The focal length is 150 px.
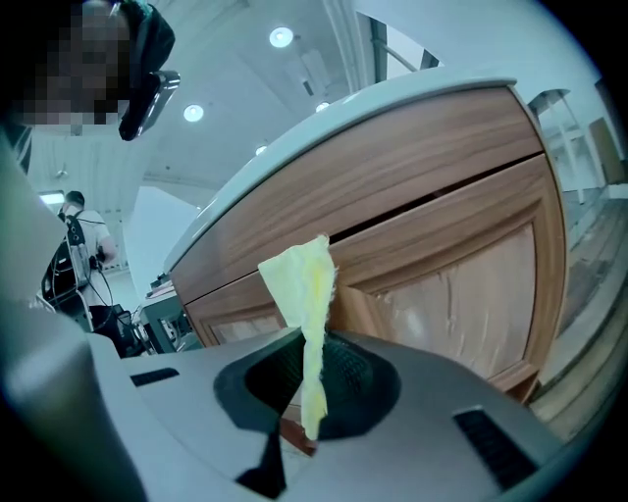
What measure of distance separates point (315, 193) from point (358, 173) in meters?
0.036

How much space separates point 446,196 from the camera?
7.9 centimetres

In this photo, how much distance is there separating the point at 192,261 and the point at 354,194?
0.235 meters

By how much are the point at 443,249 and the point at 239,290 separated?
0.650 ft

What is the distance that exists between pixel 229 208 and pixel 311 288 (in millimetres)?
123

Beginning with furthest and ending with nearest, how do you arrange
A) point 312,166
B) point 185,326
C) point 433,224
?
point 185,326 > point 312,166 > point 433,224

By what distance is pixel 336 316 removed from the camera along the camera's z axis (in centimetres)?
12.5

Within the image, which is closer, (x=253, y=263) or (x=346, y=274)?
(x=346, y=274)

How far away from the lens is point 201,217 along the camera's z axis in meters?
0.158

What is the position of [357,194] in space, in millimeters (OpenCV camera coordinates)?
(31, -42, 100)

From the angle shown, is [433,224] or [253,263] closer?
[433,224]

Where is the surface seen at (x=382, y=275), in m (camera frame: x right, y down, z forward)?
(0.051, 0.016, 0.105)

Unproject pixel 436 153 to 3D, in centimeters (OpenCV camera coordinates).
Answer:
(8.6, -7.1, 7.5)

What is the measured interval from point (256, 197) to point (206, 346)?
1.018ft

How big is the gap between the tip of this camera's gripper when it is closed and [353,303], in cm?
4.2

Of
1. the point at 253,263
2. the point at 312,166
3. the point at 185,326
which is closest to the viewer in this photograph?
the point at 312,166

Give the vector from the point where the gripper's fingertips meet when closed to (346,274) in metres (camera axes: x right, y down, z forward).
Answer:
(0.033, -0.037, 0.007)

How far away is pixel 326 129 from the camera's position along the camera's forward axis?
9.4 centimetres

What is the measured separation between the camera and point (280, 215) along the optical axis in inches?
4.88

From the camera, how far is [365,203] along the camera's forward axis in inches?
3.93

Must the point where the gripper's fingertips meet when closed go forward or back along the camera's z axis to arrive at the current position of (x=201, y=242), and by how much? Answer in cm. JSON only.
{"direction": "forward", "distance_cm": 6.5}

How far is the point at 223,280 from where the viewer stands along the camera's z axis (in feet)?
0.551

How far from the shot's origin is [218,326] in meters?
0.207

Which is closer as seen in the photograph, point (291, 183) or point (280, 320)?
point (291, 183)

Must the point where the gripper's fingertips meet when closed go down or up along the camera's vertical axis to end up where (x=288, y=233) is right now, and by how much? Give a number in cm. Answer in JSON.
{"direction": "up", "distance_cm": 6.9}

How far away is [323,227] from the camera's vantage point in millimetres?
113

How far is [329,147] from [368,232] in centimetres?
7.2
